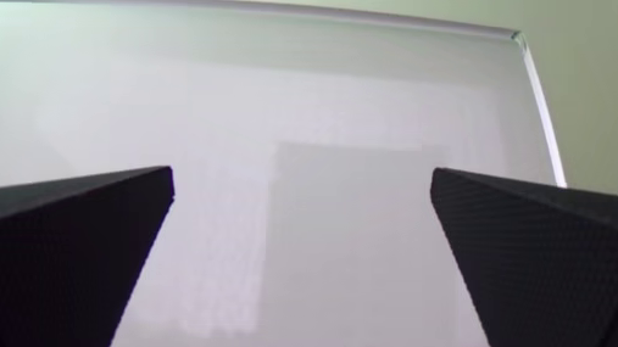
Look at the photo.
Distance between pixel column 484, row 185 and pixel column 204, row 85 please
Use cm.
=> approx. 83.7 centimeters
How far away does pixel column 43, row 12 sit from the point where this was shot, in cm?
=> approx. 92.4 centimeters
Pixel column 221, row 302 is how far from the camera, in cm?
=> approx. 68.0 centimeters
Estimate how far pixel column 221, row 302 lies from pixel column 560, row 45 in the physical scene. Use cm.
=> approx. 103.5 centimeters
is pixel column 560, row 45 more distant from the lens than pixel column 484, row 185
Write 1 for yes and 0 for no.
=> 1
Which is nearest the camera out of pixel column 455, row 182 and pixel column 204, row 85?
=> pixel column 455, row 182
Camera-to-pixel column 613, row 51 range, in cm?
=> approx. 97.0 centimeters
